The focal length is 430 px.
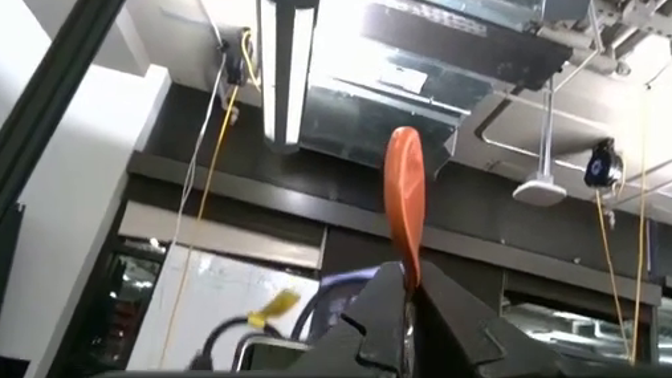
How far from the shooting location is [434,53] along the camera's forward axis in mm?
2596

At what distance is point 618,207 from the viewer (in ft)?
12.820

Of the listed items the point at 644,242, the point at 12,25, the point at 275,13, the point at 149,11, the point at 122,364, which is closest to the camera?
the point at 275,13

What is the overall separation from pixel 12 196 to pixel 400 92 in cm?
286.7

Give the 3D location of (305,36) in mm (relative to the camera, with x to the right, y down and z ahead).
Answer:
(-150, -774, 2232)

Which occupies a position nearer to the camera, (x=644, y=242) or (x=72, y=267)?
(x=72, y=267)

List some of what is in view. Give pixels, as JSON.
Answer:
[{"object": "orange utensil", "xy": [406, 198]}]

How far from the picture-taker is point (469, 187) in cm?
388.1

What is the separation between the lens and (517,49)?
2.404 metres

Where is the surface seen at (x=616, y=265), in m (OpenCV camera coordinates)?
(2.550, 0.696, 3.680)

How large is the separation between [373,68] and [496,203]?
5.782ft

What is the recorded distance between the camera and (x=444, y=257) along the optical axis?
11.683ft

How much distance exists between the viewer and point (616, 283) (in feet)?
11.752

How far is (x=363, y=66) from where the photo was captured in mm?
2997

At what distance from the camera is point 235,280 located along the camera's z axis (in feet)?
9.902

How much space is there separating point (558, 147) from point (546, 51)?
143.7cm

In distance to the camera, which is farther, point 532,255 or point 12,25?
point 532,255

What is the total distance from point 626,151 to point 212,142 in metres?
3.425
